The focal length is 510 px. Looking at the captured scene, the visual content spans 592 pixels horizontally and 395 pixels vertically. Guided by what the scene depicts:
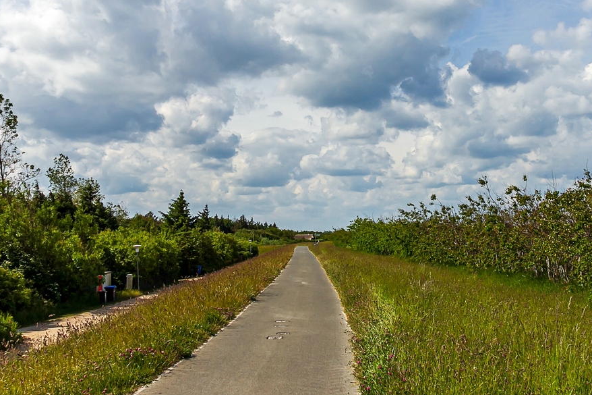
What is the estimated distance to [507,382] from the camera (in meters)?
5.81

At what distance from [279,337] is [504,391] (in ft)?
21.4

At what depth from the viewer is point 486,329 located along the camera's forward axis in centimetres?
845

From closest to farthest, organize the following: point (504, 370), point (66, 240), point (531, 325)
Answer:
point (504, 370)
point (531, 325)
point (66, 240)

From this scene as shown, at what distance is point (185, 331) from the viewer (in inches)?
439

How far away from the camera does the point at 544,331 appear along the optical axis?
8.02m

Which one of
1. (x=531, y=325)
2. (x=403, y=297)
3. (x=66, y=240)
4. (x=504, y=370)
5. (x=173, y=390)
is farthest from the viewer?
(x=66, y=240)

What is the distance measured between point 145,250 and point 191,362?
22081 millimetres

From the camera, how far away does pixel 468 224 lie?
2591cm

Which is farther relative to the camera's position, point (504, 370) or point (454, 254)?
point (454, 254)

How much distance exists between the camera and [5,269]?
681 inches

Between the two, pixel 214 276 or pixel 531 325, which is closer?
pixel 531 325

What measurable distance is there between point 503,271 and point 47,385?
19148 millimetres

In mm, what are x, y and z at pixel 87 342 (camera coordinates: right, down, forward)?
(-3576, 2492, 9450)

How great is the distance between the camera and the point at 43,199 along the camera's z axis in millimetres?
40153

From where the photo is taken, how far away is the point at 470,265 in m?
24.8

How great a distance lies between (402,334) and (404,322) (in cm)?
120

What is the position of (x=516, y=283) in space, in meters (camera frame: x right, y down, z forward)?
(8.04, 3.12, 18.12)

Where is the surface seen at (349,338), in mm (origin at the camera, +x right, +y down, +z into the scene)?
(1212, 3047, 11296)

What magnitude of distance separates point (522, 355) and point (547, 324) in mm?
2553

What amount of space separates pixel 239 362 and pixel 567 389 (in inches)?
208

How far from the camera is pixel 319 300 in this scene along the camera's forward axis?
18397 millimetres

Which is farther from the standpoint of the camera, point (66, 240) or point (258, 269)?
point (258, 269)
